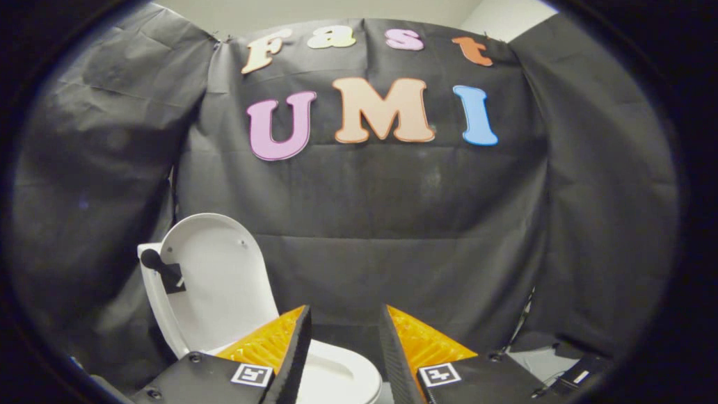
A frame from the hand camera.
Q1. What's the 3D distance the point at x=408, y=78 to the point at x=293, y=63? [centimetres] Return JSON.
A1. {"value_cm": 47.2}

Q2. What's the 3D distance the point at x=252, y=105 to the point at x=493, y=74? [centimetres] Return JSON.
A2. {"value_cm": 103.2}

Q3. What's the 3D distance the point at x=280, y=363 to the point at x=298, y=186? [centimetres] Return JSON.
A3. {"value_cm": 71.7}

Q4. From this vantage point, how far off is the point at x=293, y=63? [centimetres] Return JSON.
A4. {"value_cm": 75.8}

Q5. I'd like the distance from the camera to the point at x=408, y=78. [centimetres] Return JSON.
A5. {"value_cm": 71.5}

Q6. From this vantage point, how far off is the point at x=298, y=186? [centimetres] Return JSON.
A6. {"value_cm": 75.0}

Q7. I want the one farther from the camera, the point at x=252, y=105 or the point at x=280, y=363. Return JSON.
A7. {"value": "point at x=252, y=105"}

